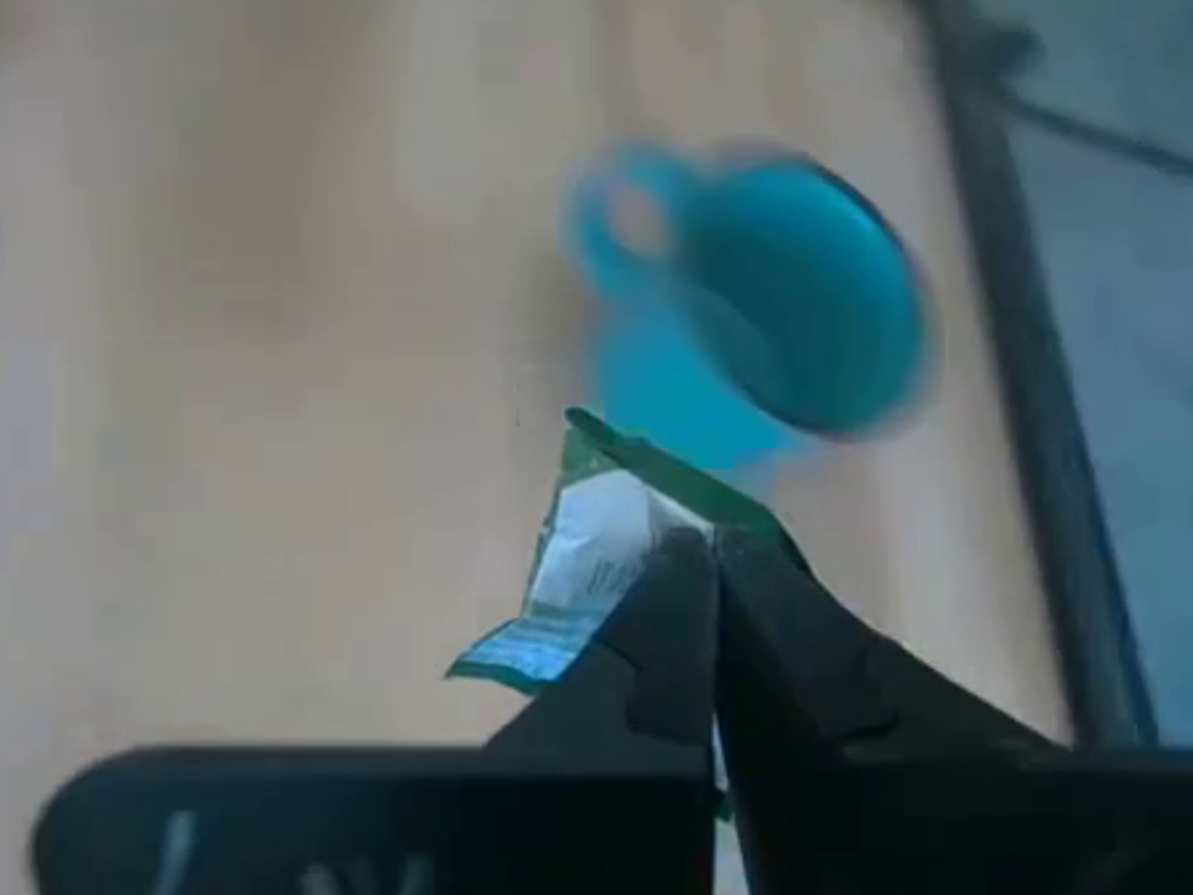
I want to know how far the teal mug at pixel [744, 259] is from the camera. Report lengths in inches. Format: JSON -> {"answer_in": 13.3}
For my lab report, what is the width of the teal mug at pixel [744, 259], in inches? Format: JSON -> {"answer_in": 4.7}
